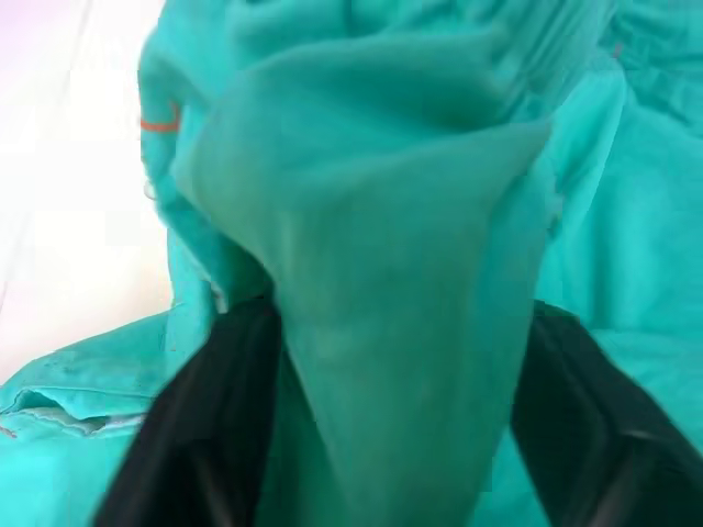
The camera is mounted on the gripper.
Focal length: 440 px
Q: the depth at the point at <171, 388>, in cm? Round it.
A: around 7 cm
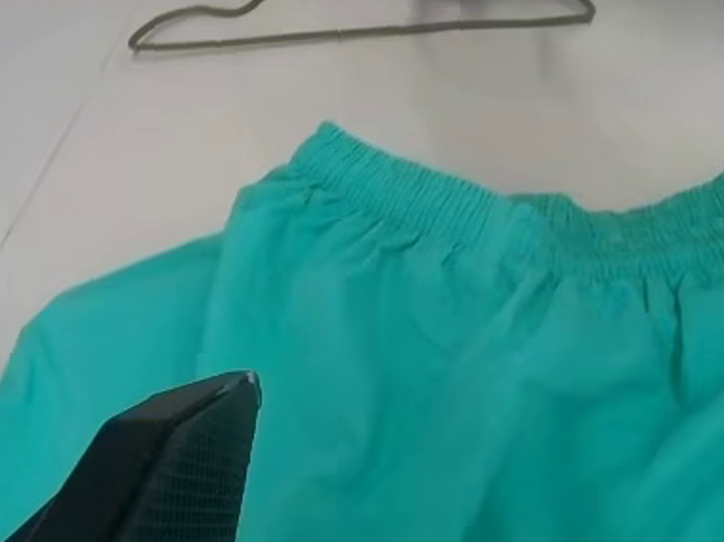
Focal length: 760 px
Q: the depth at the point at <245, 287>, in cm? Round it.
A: around 28 cm
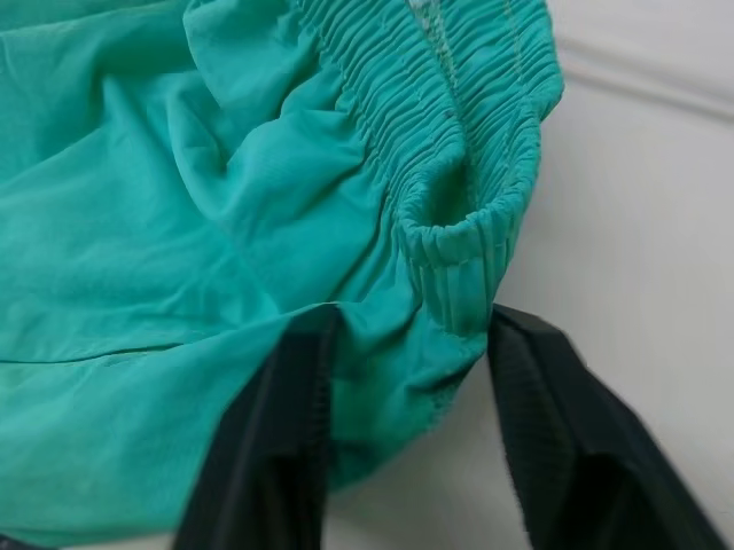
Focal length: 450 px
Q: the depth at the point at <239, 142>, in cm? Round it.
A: around 13 cm
